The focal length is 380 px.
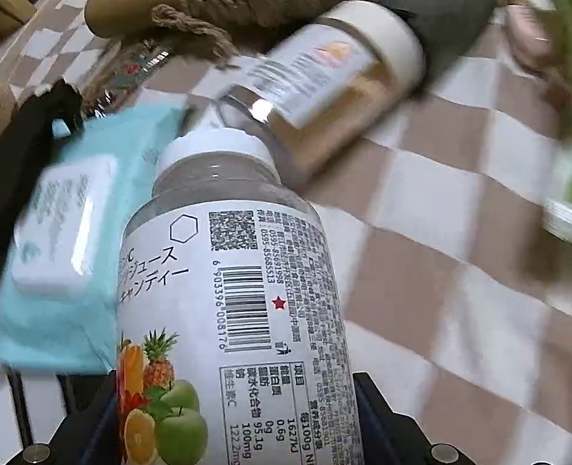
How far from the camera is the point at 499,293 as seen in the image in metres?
0.113

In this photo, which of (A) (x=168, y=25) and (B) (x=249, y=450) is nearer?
(B) (x=249, y=450)

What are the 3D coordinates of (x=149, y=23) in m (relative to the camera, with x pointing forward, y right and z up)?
(0.216, -0.086, 0.144)

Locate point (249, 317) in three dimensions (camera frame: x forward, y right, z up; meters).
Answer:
(0.076, -0.007, -0.017)

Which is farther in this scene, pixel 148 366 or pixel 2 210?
pixel 2 210

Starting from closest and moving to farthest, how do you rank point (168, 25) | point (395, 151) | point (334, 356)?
point (334, 356)
point (395, 151)
point (168, 25)

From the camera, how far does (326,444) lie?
70mm

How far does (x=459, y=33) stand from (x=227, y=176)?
143 mm

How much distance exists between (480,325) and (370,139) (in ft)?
0.281

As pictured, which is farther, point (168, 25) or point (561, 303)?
point (168, 25)

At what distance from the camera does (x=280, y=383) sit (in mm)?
72

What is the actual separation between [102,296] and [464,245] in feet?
0.459

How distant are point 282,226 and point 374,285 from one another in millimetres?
52

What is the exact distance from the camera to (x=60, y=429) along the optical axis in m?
0.071

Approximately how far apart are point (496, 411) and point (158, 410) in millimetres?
100

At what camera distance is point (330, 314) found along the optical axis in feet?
0.295

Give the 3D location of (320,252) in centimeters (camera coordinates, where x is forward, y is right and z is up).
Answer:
(9.8, 0.9, -0.5)

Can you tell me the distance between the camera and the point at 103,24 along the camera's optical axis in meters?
0.222

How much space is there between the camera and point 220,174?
3.91 inches

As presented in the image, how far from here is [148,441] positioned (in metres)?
0.066

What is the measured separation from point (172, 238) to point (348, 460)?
0.064 meters

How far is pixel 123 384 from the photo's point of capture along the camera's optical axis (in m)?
0.076

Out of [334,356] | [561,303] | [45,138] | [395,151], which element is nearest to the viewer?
[334,356]
